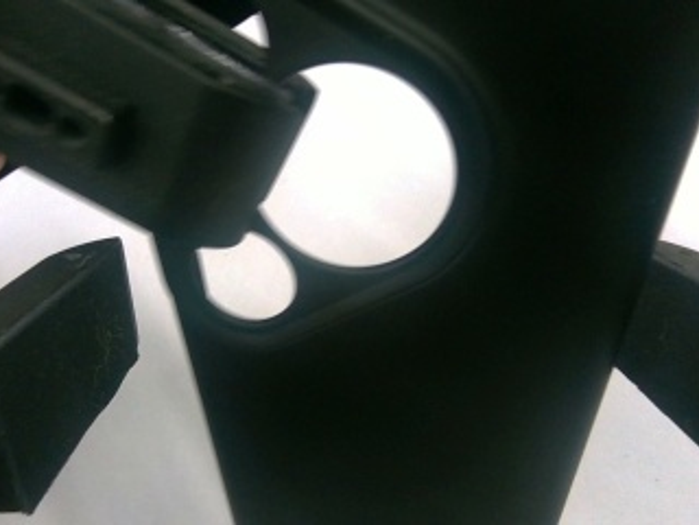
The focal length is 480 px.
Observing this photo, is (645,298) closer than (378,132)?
Yes

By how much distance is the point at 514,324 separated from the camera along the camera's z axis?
0.256ft

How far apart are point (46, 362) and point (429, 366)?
0.063m

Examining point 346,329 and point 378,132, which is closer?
point 346,329

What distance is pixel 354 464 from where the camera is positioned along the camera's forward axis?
92mm

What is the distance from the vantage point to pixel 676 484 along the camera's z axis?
6.68 inches

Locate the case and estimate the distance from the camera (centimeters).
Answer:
[416, 383], 8.4 centimeters

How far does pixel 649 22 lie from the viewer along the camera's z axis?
0.139ft

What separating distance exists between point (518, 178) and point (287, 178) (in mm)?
268

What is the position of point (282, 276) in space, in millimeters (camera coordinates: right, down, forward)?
(-37, 8, 261)

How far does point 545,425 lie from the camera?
0.088 meters

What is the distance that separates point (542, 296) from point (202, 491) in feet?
0.597

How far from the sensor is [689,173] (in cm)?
24.7

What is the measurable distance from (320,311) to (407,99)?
27.8 centimetres

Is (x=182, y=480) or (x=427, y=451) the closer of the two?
(x=427, y=451)

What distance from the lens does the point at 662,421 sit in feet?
0.598

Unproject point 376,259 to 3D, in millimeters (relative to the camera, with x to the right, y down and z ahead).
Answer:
(14, -2, 254)

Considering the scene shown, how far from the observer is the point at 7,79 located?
0.046 m
